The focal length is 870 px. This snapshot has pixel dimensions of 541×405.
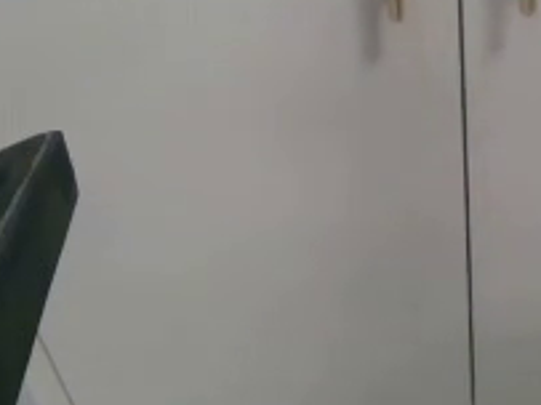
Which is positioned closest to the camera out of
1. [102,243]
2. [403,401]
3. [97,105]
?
[97,105]

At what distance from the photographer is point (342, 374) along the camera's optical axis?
2.700 ft

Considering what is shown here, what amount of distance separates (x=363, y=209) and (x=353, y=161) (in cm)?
4.9

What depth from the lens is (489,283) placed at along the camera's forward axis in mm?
723

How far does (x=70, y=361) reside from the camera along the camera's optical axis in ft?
2.802

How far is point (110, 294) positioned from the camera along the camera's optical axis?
0.786 metres

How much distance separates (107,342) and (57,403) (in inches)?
4.73

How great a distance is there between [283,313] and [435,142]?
0.753 ft

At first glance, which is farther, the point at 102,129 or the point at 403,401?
the point at 403,401

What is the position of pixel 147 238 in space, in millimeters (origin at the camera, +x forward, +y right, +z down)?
(736, -103, 30)

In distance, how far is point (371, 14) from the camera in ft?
1.891

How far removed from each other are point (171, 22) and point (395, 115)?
0.173 meters

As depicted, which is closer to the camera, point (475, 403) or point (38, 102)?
point (38, 102)

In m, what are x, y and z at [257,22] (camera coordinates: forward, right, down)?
(0.592, -0.009, -0.123)

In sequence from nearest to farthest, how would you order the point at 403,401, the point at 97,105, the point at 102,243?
the point at 97,105
the point at 102,243
the point at 403,401

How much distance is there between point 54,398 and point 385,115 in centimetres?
48.2

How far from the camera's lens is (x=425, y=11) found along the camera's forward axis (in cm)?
57.0

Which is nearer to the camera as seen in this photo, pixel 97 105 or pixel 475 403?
pixel 97 105

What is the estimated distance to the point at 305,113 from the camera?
63.4 cm

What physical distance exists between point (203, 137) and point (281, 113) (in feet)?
0.213

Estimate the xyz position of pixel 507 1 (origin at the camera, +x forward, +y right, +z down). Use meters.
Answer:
(0.557, 0.156, -0.133)

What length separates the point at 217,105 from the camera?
0.640m

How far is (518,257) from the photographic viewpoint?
70.1 centimetres
